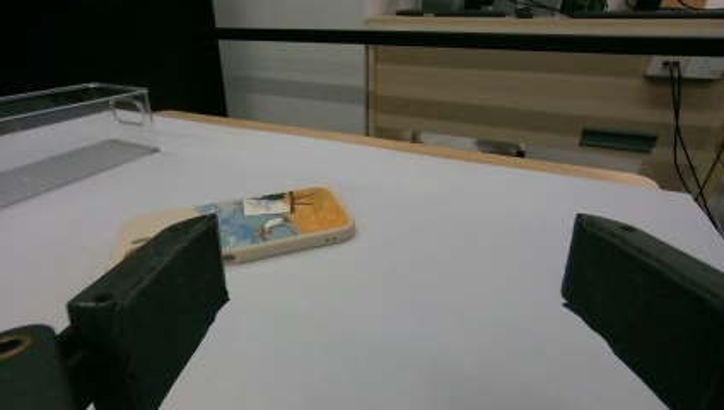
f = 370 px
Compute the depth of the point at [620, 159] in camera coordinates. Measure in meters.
1.286m
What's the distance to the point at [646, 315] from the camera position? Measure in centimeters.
7.2cm
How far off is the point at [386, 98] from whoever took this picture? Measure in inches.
60.3in
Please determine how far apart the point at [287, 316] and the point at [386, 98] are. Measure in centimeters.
142.1cm
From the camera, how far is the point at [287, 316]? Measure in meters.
0.211m
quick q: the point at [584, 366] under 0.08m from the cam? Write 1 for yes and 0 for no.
0
